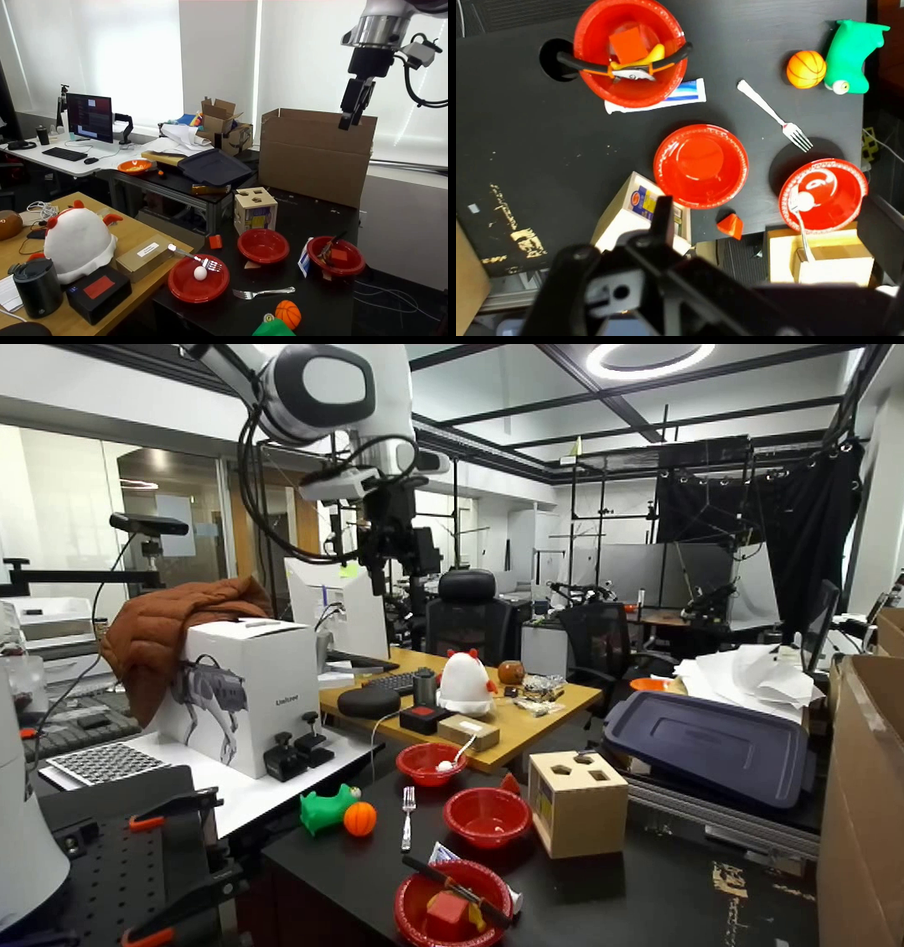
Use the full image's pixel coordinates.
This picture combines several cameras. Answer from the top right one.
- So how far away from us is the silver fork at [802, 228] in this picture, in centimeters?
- 69.2 centimeters
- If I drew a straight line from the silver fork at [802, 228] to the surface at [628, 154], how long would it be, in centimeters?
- 38.3 centimeters
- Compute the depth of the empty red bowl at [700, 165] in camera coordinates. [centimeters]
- 68.8 centimeters
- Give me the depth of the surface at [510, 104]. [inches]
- 25.2 inches
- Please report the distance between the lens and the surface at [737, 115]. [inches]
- 25.3 inches
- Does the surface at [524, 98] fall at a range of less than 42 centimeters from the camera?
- No
